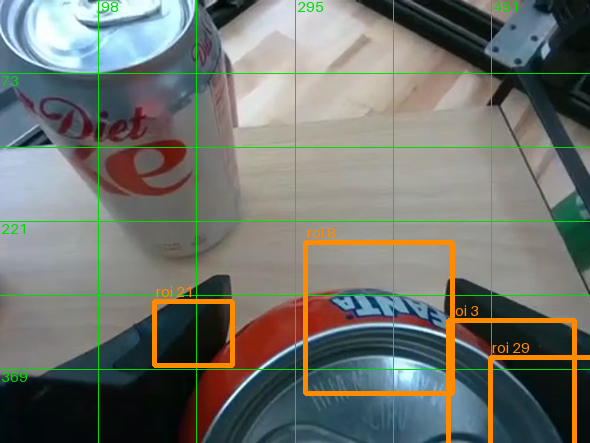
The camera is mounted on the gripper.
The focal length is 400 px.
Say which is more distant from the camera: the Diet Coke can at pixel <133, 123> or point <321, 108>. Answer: My answer is point <321, 108>.
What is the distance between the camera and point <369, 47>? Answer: Estimated at 19.6 inches.
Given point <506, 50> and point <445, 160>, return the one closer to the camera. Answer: Point <445, 160> sits closer.
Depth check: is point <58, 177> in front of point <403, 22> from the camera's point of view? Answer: yes
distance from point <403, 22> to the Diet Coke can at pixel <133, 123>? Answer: Roughly 19.8 inches in a straight line.
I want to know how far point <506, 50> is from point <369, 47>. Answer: Roughly 6.5 inches in a straight line.
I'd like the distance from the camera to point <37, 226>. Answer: Roughly 8.4 inches.
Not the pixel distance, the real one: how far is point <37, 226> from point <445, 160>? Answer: Somewhere around 9.4 inches.
